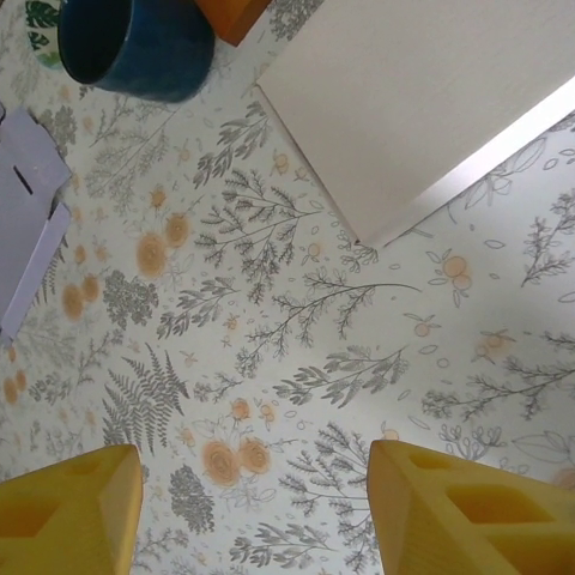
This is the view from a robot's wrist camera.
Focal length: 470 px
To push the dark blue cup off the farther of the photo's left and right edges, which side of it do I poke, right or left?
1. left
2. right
1

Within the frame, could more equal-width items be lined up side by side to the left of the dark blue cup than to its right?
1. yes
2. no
2

